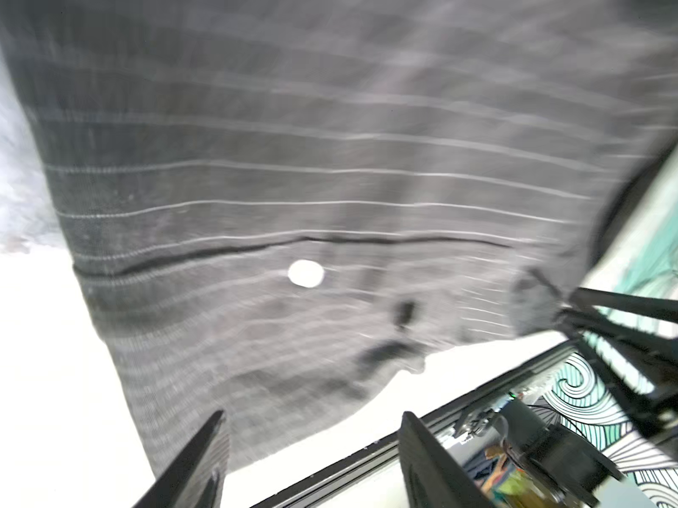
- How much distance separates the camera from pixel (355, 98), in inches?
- 4.0 in or so.
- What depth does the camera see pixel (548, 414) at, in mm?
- Maybe 748 mm.
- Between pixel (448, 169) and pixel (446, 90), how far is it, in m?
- Approximately 0.032 m.
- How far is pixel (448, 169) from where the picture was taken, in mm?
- 137 mm from the camera.
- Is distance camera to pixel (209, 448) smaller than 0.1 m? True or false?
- true
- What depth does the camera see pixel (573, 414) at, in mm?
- 718 mm, roughly.
